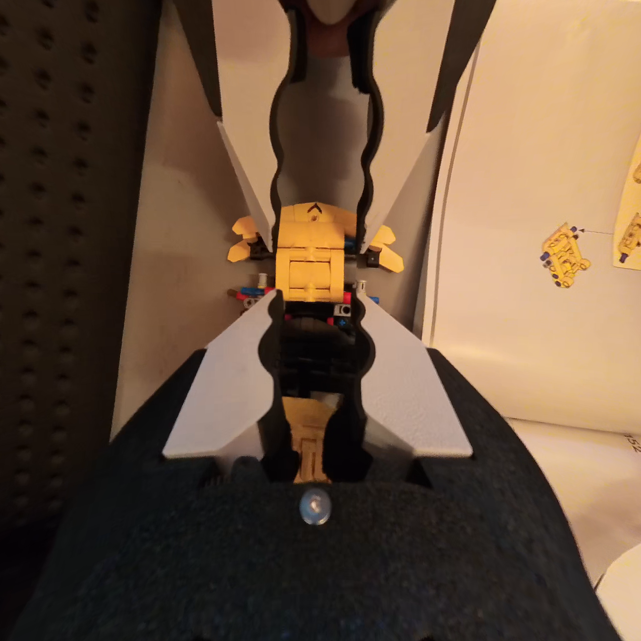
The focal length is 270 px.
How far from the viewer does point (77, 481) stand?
21.8 centimetres

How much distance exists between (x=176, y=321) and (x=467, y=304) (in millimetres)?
212

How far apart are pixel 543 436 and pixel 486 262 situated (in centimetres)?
12.7

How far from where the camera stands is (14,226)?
0.18 meters

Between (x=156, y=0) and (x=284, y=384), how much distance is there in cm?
25.6

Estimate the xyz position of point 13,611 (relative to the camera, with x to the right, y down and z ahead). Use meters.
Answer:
(-0.202, 0.192, 0.177)

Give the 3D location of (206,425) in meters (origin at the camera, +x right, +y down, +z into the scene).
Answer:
(-0.029, 0.027, 0.068)

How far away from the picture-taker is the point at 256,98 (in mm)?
100

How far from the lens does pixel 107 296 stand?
7.78 inches

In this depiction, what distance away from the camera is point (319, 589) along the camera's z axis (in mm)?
40

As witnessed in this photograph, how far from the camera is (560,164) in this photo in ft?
0.57

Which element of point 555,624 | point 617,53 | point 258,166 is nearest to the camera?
point 555,624

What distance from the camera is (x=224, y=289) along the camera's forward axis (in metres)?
0.20

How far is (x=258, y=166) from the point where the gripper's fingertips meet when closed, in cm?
6.8

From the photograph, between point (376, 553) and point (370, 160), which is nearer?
point (376, 553)

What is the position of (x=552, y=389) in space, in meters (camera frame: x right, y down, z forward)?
(0.151, 0.045, 0.175)

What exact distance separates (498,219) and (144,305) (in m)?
0.26

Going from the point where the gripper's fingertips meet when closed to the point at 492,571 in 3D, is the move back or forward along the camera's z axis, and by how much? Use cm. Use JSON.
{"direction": "back", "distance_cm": 11.0}

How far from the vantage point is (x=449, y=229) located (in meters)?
0.18

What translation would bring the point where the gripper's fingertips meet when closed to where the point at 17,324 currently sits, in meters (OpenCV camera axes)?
(-0.213, 0.018, 0.038)

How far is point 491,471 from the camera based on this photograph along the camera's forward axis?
59 mm

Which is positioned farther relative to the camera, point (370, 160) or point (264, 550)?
point (370, 160)

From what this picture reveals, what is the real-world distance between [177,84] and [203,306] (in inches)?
5.97

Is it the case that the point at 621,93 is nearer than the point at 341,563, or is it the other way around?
the point at 341,563

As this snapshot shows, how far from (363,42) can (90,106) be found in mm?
178

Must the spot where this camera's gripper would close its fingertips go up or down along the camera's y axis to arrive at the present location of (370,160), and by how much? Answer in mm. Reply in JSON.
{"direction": "up", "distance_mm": 54}

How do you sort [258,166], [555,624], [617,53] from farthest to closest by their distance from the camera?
[617,53]
[258,166]
[555,624]
